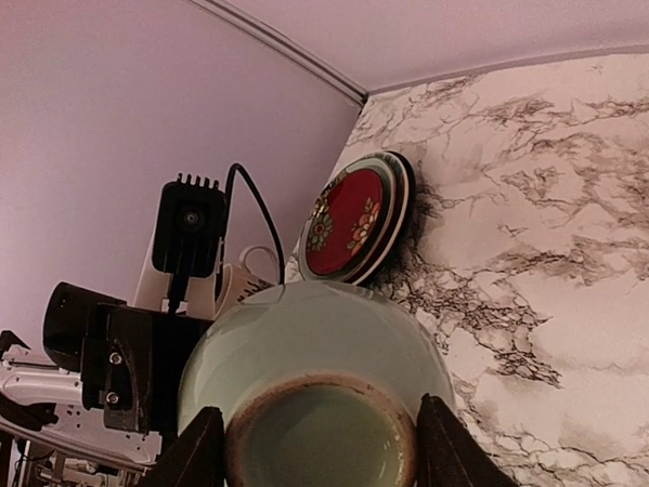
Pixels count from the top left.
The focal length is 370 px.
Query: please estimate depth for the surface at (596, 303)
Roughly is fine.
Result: roughly 231 mm
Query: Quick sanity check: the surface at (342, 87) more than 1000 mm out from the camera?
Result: no
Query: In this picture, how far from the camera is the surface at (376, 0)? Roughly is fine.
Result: roughly 441 mm
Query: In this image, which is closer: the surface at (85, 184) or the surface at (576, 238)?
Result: the surface at (576, 238)
